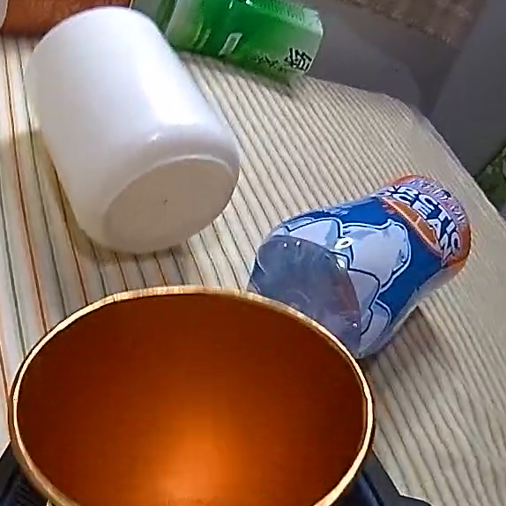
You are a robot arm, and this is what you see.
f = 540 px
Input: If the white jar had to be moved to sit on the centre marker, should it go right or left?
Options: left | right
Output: right
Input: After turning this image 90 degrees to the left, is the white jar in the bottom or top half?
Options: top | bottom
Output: bottom
